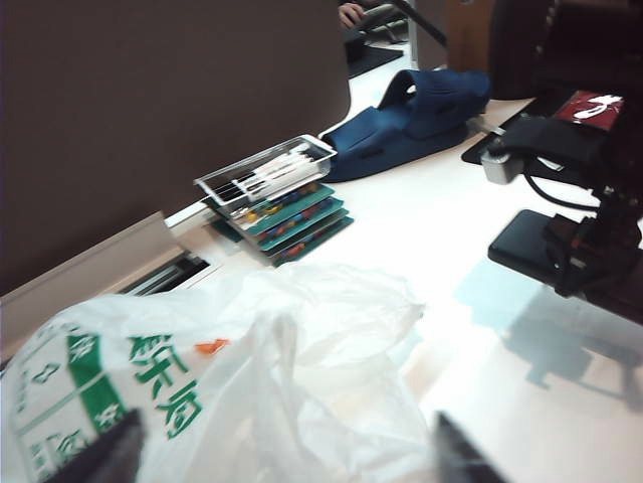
1. In which lateral direction, left or right, does the bag near 252,382 sit relative to the gripper?
Left
2. What's the along-axis gap between the gripper tips and the bag near 252,382 in cm? Roughly is fine.
Approx. 10 cm
